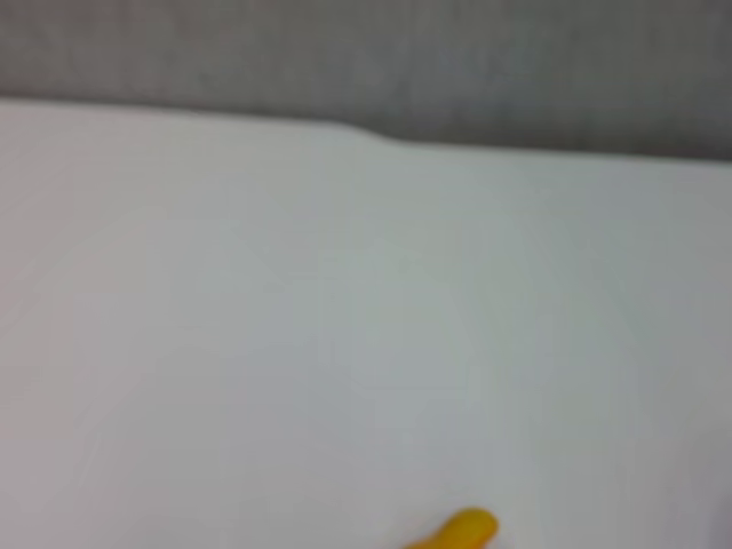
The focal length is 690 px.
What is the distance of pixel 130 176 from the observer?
0.425 m

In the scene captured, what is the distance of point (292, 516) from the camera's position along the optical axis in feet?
0.868

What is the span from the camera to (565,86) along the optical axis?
526 mm

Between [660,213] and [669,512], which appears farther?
[660,213]

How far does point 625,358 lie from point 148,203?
0.277m

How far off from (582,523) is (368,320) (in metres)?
0.137

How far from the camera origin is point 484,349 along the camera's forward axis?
1.155ft

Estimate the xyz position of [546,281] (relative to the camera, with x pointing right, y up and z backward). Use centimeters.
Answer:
(10.9, -0.3, -40.4)

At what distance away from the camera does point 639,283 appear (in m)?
0.417

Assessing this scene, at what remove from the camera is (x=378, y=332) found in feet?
1.153

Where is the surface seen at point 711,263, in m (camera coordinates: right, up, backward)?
(0.224, 0.009, -0.446)

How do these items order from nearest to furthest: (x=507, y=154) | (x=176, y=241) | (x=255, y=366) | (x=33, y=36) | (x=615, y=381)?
(x=255, y=366) < (x=615, y=381) < (x=176, y=241) < (x=33, y=36) < (x=507, y=154)

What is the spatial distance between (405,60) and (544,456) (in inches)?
11.96

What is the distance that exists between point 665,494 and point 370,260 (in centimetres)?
18.8

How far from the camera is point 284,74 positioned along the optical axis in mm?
491

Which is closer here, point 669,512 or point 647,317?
point 669,512

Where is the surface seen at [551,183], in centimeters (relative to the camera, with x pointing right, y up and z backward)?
(13.7, 6.7, -49.5)

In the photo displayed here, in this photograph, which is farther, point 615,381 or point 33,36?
point 33,36

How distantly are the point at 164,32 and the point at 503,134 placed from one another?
26.2 cm

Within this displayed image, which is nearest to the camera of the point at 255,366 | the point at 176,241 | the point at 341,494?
the point at 341,494

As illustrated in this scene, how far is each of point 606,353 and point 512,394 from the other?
0.219 ft

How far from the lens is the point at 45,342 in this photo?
31.5 centimetres

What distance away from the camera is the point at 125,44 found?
46.2 cm
